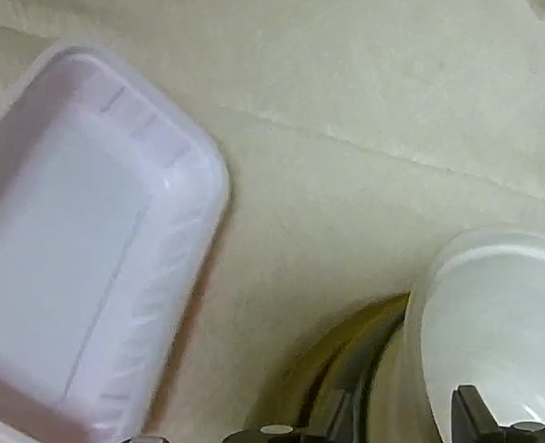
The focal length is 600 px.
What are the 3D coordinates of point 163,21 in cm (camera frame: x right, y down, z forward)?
(-7.0, -12.1, 34.9)

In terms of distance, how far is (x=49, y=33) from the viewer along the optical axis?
316 millimetres

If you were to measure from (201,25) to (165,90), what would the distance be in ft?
0.162

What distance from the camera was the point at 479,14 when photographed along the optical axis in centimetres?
39.4

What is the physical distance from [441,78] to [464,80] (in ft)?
0.062

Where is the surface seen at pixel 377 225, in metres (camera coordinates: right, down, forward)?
(0.061, 0.002, 0.346)

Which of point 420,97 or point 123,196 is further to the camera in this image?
point 420,97

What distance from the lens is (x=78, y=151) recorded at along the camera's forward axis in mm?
290

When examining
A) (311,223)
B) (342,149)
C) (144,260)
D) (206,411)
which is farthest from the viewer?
(342,149)

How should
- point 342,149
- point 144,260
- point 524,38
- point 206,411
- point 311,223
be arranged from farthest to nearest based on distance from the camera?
point 524,38
point 342,149
point 311,223
point 144,260
point 206,411

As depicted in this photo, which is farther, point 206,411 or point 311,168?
point 311,168

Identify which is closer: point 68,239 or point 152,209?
point 68,239

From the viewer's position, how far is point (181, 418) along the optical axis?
25.8 cm

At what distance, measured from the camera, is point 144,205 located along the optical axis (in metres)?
0.304

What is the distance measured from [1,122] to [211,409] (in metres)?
0.157

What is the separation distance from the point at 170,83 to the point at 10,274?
0.492 ft

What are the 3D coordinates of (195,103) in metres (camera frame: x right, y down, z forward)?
(-0.047, -0.069, 0.347)

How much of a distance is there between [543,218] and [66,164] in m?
0.307

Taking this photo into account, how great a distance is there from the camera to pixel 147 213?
0.303 m

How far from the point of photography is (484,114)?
0.405 meters

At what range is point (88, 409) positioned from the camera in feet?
0.813

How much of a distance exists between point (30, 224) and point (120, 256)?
0.159 ft

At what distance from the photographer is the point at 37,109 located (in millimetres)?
264
